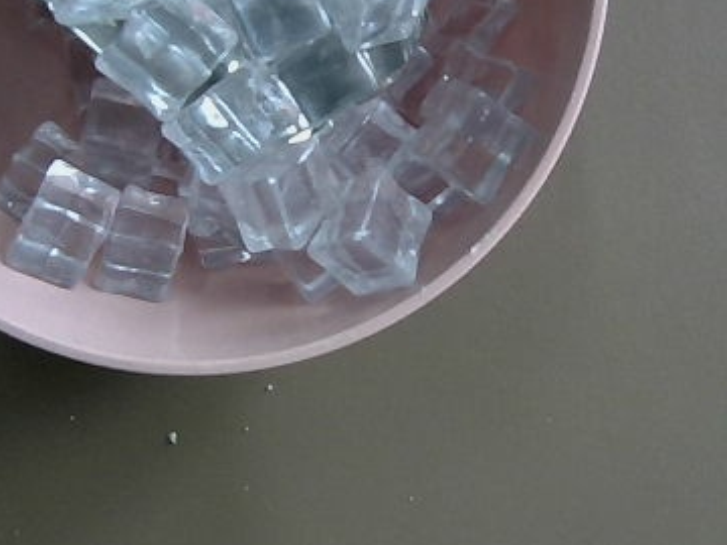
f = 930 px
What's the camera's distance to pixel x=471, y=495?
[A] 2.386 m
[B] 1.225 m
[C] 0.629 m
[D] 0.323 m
[D] 0.323 m
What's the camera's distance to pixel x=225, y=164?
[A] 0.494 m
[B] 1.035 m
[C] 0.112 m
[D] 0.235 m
[D] 0.235 m
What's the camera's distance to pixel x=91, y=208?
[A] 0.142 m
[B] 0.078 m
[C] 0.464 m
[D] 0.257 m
[D] 0.257 m
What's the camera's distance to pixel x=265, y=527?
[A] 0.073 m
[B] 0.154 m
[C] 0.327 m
[C] 0.327 m
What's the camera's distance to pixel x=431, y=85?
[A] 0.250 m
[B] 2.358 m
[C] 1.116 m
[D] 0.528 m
[A] 0.250 m
